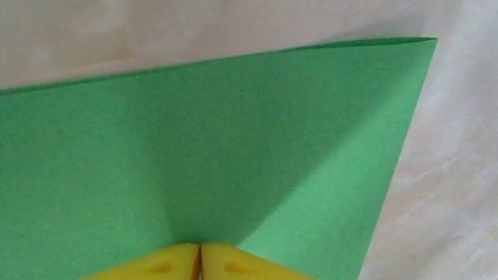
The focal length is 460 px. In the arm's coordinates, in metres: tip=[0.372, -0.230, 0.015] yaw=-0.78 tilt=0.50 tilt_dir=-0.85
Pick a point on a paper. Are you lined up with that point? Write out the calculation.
Paper: pixel (131, 151)
Going straight down, the gripper lands at: (197, 264)
Error right in the image ≈ -0.013 m
Error up in the image ≈ 0.033 m
Image right, in the arm's axes = (cos(yaw), sin(yaw)) = (cos(-0.78), sin(-0.78)) = (0.711, -0.703)
Image up, in the arm's axes = (-sin(yaw), cos(yaw)) = (0.703, 0.711)
Move = error right × image right + error up × image up = -0.013 × (0.711, -0.703) + 0.033 × (0.703, 0.711) = (0.014, 0.033) m
Goal = tip + move = (0.372, -0.230) + (0.014, 0.033) = (0.386, -0.197) m
Length of the move = √(0.014² + 0.033²) = 0.036 m
Lined up (within 0.02 m)? 0.036 ≥ 0.02, so no
